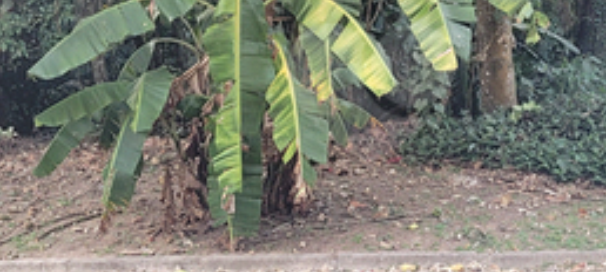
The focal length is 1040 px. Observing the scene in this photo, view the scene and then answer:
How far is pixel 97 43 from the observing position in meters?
8.76

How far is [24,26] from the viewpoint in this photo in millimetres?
13302

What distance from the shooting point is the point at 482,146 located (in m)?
12.1

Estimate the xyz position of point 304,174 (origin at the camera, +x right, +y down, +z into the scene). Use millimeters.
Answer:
(14, 306, 8262)

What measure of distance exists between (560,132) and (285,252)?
169 inches

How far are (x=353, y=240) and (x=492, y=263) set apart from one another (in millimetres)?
1355

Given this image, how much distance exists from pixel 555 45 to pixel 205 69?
25.1 ft

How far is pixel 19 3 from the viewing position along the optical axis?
41.3 feet

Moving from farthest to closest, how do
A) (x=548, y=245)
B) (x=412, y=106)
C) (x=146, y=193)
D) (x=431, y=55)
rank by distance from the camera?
(x=412, y=106), (x=146, y=193), (x=548, y=245), (x=431, y=55)

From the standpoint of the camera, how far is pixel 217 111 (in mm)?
9303

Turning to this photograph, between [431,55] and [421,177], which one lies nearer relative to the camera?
[431,55]

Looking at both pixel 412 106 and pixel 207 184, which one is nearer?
pixel 207 184

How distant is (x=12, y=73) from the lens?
1499 centimetres

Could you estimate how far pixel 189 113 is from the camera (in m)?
9.40

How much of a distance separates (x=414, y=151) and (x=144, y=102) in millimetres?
4353

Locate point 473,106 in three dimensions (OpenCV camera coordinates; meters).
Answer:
(2.21, -0.38, 13.34)

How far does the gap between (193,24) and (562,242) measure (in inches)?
157

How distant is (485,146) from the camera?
1205 cm

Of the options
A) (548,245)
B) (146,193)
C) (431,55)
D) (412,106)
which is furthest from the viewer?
(412,106)

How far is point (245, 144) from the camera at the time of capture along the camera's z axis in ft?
29.4

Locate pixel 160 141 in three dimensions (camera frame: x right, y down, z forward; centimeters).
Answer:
(-164, 6, 1214)

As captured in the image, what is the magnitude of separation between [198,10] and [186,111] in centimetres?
108

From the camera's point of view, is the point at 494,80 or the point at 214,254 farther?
the point at 494,80
